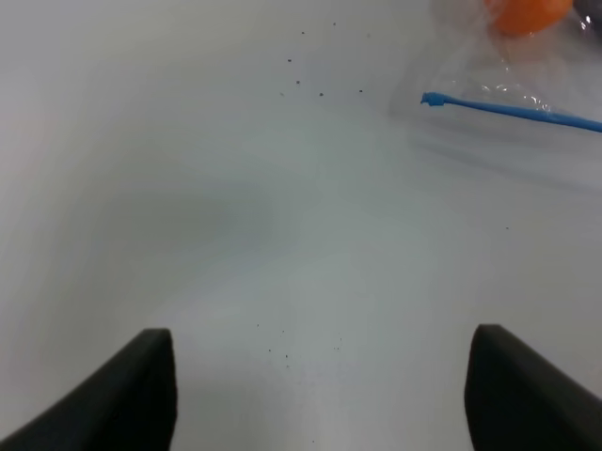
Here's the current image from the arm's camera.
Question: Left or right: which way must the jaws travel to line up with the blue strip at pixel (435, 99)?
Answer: right

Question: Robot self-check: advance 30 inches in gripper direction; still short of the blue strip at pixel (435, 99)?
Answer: no

